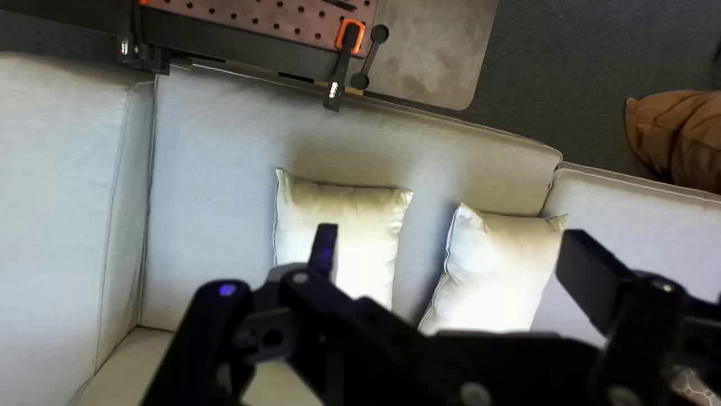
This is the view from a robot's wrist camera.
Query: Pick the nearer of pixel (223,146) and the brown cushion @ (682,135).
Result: pixel (223,146)
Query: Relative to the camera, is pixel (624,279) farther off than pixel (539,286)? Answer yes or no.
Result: no
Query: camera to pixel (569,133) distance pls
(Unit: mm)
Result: 1364
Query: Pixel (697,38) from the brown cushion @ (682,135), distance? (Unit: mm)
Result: 436
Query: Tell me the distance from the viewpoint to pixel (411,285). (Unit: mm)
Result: 970
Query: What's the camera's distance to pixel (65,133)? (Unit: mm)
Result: 795
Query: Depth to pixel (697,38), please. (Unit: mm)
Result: 1341
